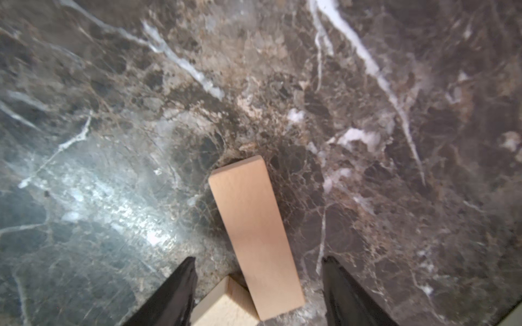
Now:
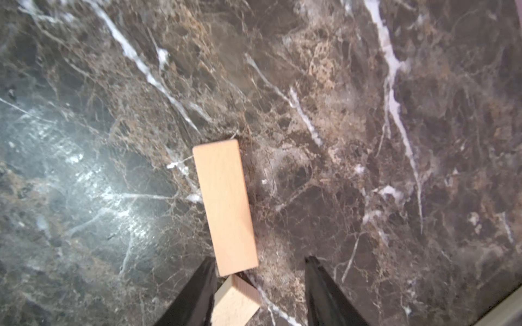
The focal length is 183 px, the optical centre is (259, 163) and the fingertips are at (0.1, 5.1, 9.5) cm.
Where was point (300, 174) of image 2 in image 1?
[207, 147]
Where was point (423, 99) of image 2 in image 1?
out of view
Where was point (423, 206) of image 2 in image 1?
[418, 145]
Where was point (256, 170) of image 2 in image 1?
[140, 159]
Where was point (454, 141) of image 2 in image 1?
[451, 26]
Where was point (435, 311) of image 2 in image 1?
[472, 282]
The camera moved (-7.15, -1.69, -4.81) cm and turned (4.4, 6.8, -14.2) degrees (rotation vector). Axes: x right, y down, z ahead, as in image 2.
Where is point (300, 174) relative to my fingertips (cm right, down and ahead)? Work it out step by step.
Match in image 1: (207, 147)
Lens distortion: small
Without the rotation = (207, 147) rotated by (-4.4, -6.8, 14.2) degrees = (187, 145)
Disparity in x = 187 − 300 = -113 px
Pixels from centre = 187 − 259 = -72 px
Depth = (focal length × move right − pixels from centre × move ahead) / disparity = (183 × (-7.15) − (-72) × (-4.81)) / (-113) = (-1308.45 − 346.32) / (-113) = -1654.77 / (-113) = 14.6 cm
Right of the camera = (x − centre x) × depth / focal length = (300 − 259) × 14.6 / 183 = 3.3 cm
Down from the camera = (y − centre y) × depth / focal length = (174 − 163) × 14.6 / 183 = 0.9 cm
Offset = (right, down, depth) − fingertips = (3.3, 0.9, 14.6) − (0.1, 5.1, 9.5) = (3.2, -4.2, 5.1) cm
Between the fingers? no
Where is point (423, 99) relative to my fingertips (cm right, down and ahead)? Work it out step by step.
Match in image 1: out of view, so can't triangulate
Depth by eye ≈ 15.3 cm
Right of the camera ≈ 13.7 cm
Down from the camera ≈ -5.0 cm
Offset = (right, down, depth) − fingertips = (13.7, -5.0, 15.3) − (0.1, 5.1, 9.5) = (13.6, -10.1, 5.8) cm
Between the fingers? no
